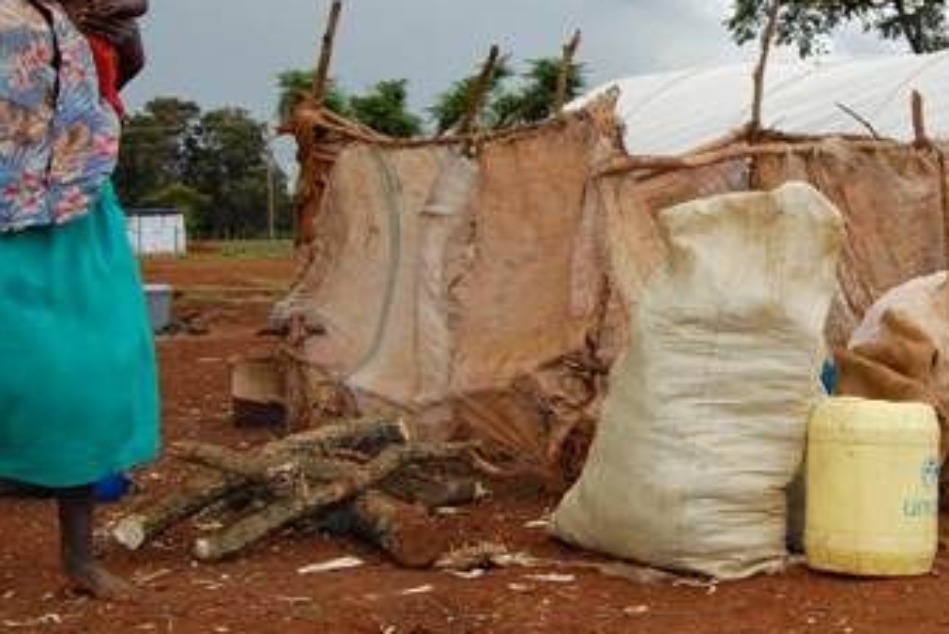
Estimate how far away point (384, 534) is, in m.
4.363
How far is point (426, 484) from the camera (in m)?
5.090
